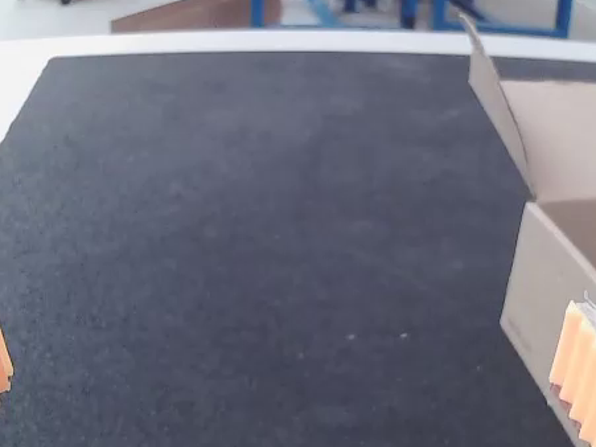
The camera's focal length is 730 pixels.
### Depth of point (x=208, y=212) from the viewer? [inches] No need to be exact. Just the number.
22

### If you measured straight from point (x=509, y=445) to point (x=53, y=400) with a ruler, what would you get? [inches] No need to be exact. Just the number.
10

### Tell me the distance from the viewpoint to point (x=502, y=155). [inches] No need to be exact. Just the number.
27

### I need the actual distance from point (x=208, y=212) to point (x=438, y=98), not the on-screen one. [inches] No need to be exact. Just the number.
15

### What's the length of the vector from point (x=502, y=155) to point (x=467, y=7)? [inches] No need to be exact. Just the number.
136

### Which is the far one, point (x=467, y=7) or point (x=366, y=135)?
point (x=467, y=7)

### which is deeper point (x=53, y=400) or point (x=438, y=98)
point (x=438, y=98)

